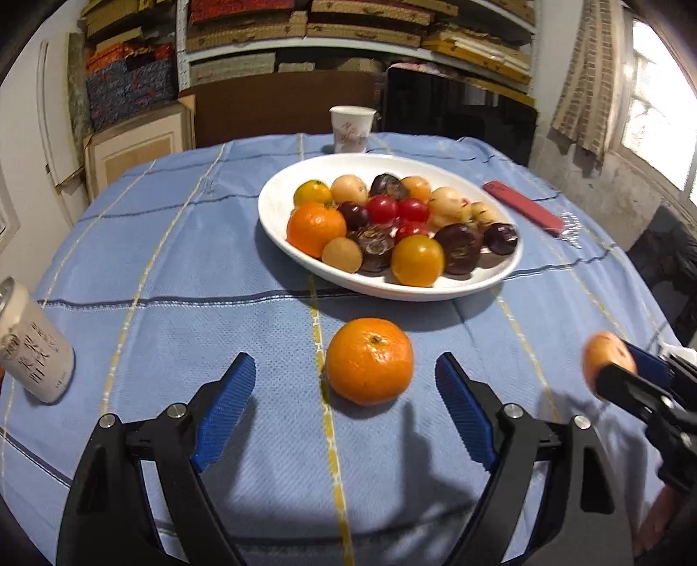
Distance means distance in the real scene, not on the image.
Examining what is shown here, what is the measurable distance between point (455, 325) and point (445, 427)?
0.256ft

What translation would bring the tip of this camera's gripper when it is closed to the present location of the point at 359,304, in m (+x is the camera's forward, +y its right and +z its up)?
(0.062, 0.011, 0.022)

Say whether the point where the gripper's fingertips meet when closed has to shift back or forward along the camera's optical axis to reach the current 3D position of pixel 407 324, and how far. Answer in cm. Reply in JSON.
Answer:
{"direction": "forward", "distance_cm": 5.3}

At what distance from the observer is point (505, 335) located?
0.180 metres

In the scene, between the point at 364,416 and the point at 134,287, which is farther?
the point at 134,287

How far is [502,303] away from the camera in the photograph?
0.203m

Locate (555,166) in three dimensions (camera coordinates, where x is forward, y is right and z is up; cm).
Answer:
(112.0, 127.8, 72.6)

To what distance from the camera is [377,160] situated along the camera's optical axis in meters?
0.327

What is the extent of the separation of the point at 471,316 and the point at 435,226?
3.81 inches

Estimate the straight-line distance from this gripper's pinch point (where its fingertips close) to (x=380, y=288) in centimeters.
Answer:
4.7

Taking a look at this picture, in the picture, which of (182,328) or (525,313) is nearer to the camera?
(182,328)

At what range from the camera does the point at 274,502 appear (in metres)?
0.100

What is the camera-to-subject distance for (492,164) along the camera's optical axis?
46.4 centimetres

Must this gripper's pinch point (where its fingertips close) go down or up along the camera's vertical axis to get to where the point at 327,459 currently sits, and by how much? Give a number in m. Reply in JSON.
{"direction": "down", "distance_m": 0.056}

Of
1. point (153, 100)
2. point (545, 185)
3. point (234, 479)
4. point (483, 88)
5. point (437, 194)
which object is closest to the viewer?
point (234, 479)

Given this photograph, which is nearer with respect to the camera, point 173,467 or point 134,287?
point 173,467

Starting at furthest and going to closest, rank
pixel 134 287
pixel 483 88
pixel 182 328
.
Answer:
pixel 483 88
pixel 134 287
pixel 182 328

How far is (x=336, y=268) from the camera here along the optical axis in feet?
0.577

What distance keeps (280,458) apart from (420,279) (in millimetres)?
140

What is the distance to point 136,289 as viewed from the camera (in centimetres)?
18.7

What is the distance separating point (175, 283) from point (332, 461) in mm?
183

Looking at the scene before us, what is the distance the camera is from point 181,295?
0.187 m

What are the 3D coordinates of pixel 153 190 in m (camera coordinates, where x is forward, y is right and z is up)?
(0.325, -0.303, 0.154)

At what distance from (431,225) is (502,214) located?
9.1cm

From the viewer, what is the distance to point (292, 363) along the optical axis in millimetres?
158

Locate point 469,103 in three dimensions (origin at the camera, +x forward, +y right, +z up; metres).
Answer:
(0.999, 0.627, 0.918)

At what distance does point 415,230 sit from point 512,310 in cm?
11.0
